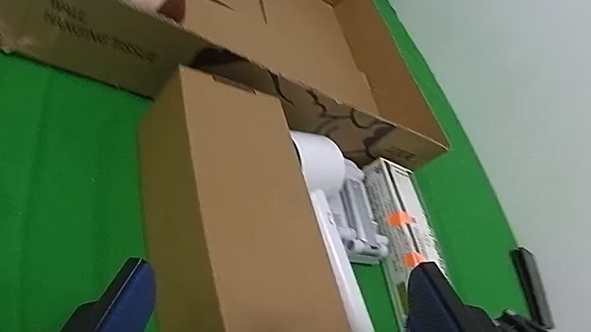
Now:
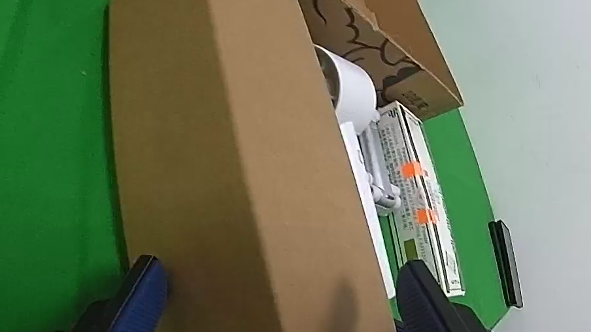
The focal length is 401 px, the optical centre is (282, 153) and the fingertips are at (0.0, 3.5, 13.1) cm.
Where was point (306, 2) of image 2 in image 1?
[274, 93]
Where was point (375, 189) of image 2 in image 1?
[356, 243]
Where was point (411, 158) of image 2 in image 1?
[397, 208]
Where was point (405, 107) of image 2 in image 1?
[391, 161]
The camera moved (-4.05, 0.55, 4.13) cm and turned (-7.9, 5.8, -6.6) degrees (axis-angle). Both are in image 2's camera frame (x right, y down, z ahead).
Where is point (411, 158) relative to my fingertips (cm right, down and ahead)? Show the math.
Same point in image 1: (397, 208)
Lens distortion: small
With the camera's turn undone = (397, 208) rotated by (7.9, -5.8, 6.6) degrees = (350, 162)
Parallax in x = 350 - 411 = -61 px
Pixels from centre = 350 - 282 = 68 px
Depth = (focal length * move right - pixels from centre * move ahead) / parallax = (401 * (-4.05) - 68 * 4.13) / (-61) = (-1624.05 - 280.84) / (-61) = -1904.89 / (-61) = 31.2 cm
Right of the camera ≈ 10.4 cm
Down from the camera ≈ 0.4 cm
Offset = (right, down, depth) - fingertips = (10.4, 0.4, 31.2) - (0.0, 3.5, 13.1) = (10.4, -3.1, 18.1) cm
If I closed now, would that point be between the fingertips? no
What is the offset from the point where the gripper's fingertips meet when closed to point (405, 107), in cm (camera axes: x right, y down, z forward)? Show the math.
Same point in image 1: (391, 161)
Lens distortion: small
With the camera's turn undone = (391, 161) rotated by (7.9, -5.8, 6.6) degrees = (350, 116)
Parallax in x = 350 - 405 = -55 px
Pixels from centre = 350 - 282 = 68 px
Depth = (focal length * move right - pixels from centre * move ahead) / parallax = (401 * (-4.05) - 68 * 4.13) / (-55) = (-1624.05 - 280.84) / (-55) = -1904.89 / (-55) = 34.6 cm
Right of the camera ≈ 11.0 cm
Down from the camera ≈ -4.1 cm
Offset = (right, down, depth) - fingertips = (11.0, -4.1, 34.6) - (0.0, 3.5, 13.1) = (11.0, -7.6, 21.5) cm
If I closed now, would that point be between the fingertips? no
